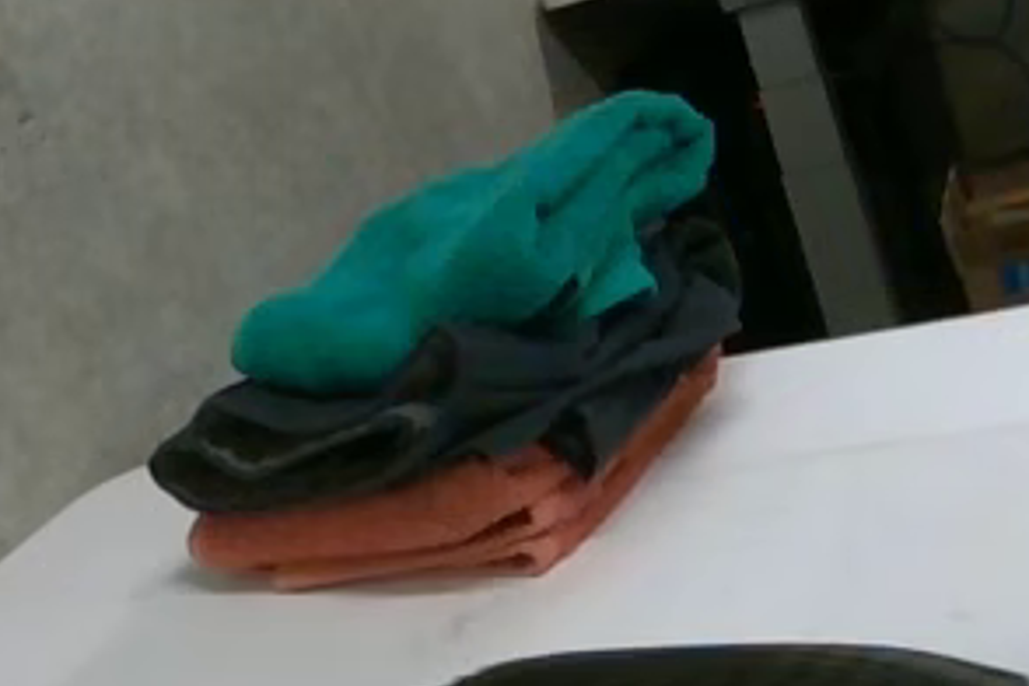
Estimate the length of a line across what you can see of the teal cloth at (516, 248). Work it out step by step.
Physical size ≈ 24.3 cm
Endpoints: (257, 376), (712, 153)
Size in the image = √((712 − 257)² + (376 − 153)²) = 507 px
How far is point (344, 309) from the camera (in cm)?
62.1
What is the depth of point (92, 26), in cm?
102.6
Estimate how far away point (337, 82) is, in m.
1.313
